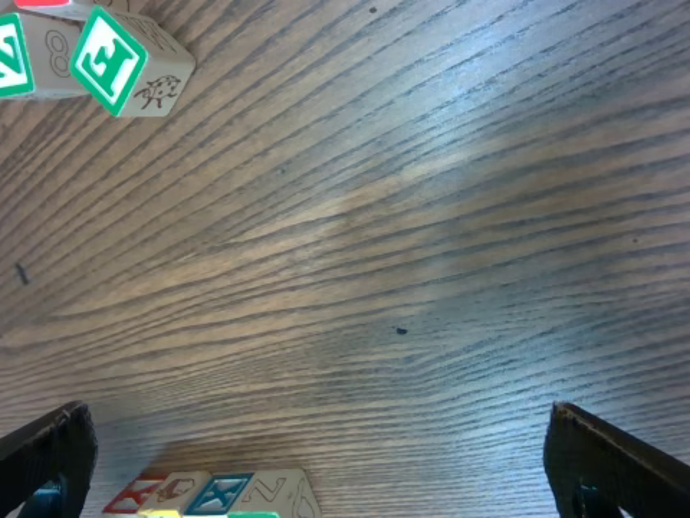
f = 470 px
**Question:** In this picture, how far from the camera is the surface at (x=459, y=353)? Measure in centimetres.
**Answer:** approximately 19.0 cm

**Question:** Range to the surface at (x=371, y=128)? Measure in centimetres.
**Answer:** approximately 17.5 cm

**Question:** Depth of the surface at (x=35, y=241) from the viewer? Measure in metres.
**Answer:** approximately 0.250 m

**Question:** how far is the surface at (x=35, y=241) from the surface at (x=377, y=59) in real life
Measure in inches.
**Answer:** approximately 8.3 in

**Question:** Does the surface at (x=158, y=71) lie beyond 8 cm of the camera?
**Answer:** yes

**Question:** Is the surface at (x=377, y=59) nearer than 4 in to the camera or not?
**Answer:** no

